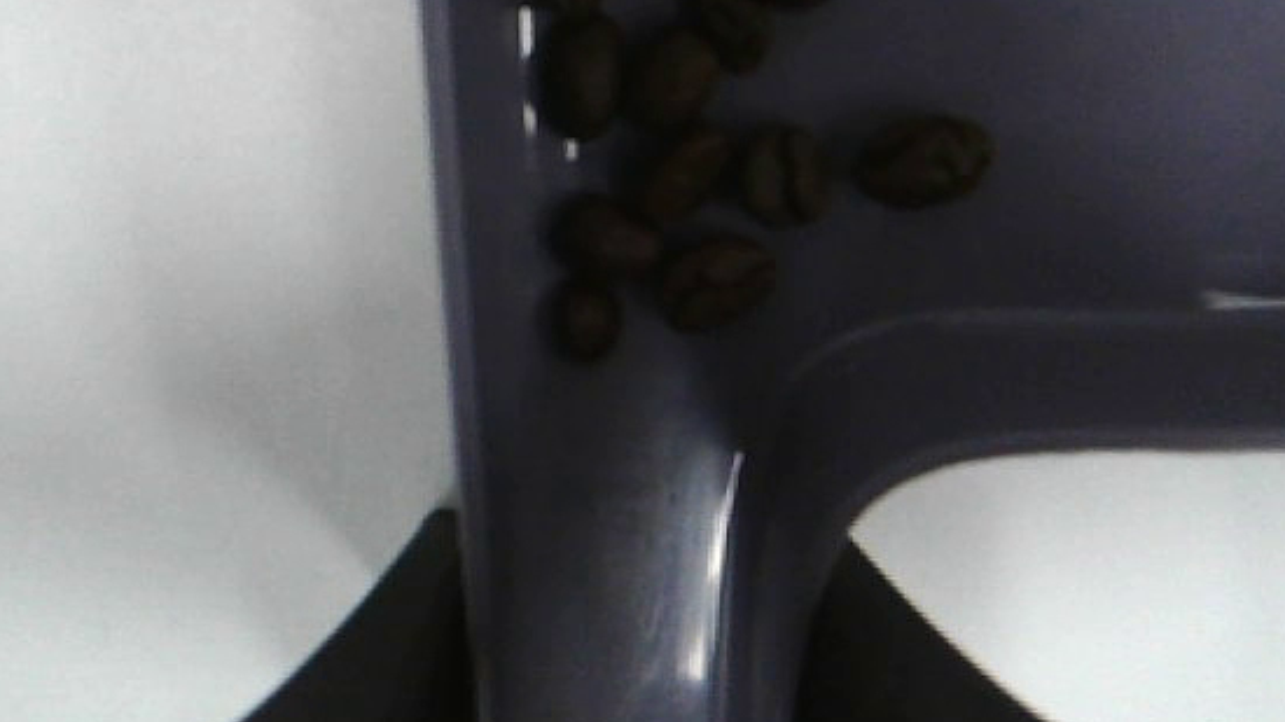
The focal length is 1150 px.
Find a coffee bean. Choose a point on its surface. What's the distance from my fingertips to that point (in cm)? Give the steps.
Where the fingertips would meet: at (621, 595), depth ≈ 12.1 cm
Coffee bean: at (924, 162), depth ≈ 12.2 cm
Ahead = object depth - fingertip depth = 12.2 - 12.1 = 0.1 cm
Right of the fingertips ≈ 3.2 cm
Down from the fingertips ≈ -4.5 cm
Straight-line distance = √(ahead² + right² + down²) = √(0.1² + 3.2² + (-4.5)²) = 5.5 cm
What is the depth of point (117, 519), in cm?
14.5
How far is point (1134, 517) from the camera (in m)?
0.148
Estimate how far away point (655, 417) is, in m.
0.133
